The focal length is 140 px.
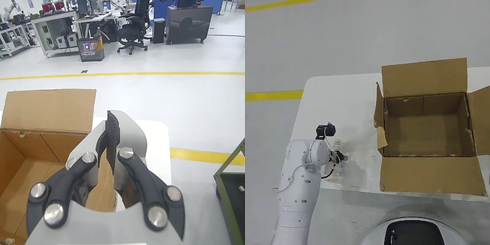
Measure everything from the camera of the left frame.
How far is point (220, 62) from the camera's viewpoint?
2.354m

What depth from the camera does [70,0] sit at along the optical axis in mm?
2847

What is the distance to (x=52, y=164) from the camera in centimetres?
44.8

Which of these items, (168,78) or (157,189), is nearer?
(157,189)

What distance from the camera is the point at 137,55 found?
2816mm

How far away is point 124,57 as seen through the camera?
281.2cm

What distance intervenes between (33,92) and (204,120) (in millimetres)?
1510

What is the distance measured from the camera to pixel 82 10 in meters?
2.531

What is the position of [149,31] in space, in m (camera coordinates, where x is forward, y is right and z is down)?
(3.561, 0.693, -2.381)

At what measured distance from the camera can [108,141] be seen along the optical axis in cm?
11.7

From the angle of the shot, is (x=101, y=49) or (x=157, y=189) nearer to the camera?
(x=157, y=189)

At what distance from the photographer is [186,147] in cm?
121.5

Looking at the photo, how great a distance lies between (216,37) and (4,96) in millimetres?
4704

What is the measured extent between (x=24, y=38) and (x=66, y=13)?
8.556 ft

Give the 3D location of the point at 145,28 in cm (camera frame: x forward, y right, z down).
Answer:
(278.0, 46.7, -191.1)

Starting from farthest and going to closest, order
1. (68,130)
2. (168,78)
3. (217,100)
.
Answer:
(168,78)
(217,100)
(68,130)

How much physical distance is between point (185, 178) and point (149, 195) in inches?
44.21

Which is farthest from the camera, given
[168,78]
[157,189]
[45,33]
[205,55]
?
[45,33]

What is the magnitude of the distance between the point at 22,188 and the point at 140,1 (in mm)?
3406

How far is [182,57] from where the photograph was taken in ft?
8.494

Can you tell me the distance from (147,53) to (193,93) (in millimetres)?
1586

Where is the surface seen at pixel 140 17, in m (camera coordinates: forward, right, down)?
(2.605, 0.345, -2.026)
